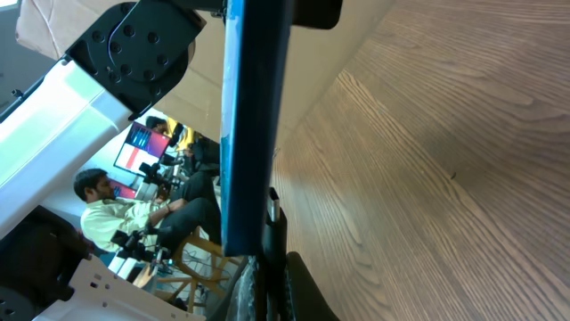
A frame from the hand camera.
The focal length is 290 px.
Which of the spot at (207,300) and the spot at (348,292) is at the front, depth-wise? the spot at (348,292)
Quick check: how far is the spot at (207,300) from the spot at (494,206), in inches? 96.4 inches
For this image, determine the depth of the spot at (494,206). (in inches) 12.3 inches
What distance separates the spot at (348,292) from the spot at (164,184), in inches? 84.4 inches
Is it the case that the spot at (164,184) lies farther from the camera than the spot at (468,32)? yep
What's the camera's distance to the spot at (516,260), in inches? 10.9 inches
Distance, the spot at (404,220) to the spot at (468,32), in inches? 12.5 inches
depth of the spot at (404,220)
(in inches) 15.8 inches
